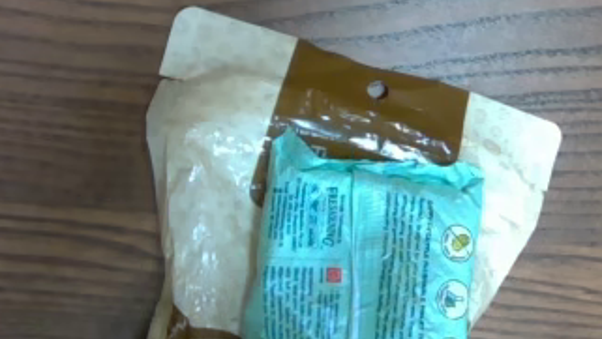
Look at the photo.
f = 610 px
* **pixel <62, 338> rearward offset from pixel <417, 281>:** 5.2 cm
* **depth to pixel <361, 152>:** 21.8 cm
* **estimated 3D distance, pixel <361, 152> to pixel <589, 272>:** 11.6 cm
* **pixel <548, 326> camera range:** 24.7 cm
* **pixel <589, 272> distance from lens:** 24.4 cm
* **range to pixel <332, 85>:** 22.4 cm
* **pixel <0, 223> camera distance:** 24.4 cm
